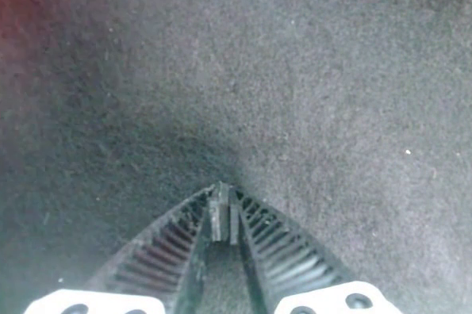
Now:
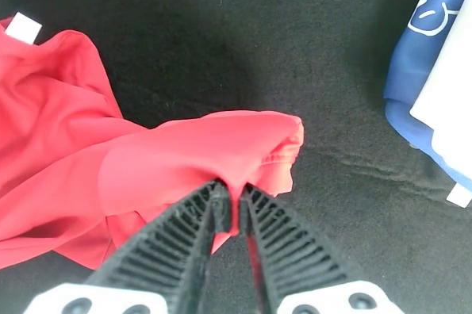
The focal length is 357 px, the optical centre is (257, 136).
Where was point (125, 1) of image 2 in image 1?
out of view
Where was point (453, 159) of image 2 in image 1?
out of view
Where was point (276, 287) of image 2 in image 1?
on the gripper
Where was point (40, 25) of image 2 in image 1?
out of view
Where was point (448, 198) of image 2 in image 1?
out of view
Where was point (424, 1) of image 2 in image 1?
out of view
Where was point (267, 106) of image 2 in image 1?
out of view
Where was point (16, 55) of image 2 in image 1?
out of view
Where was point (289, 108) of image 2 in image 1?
out of view
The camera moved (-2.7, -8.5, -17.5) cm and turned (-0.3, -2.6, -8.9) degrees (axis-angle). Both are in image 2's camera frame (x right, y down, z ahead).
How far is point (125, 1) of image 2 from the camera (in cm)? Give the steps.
Same point in image 1: out of view, so can't triangulate
Estimated depth ~ 27.7 cm
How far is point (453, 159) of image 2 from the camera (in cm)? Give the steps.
Same point in image 1: out of view, so can't triangulate
Estimated depth ~ 21.1 cm
